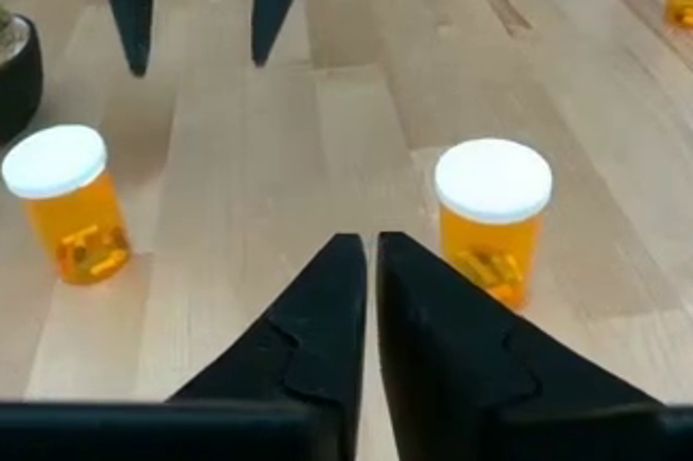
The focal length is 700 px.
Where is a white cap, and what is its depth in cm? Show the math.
Location: (490, 170)
Opposite edges: (436, 181), (550, 181)
Apparent size = 550 − 436 = 114 px
Actual size ≈ 4.3 cm
Distance from the camera = focal length × actual size ÷ apparent size = 700 × 4.3 ÷ 114 = 26.4 cm
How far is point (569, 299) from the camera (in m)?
0.30
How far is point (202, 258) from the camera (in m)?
0.34
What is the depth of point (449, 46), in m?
0.48
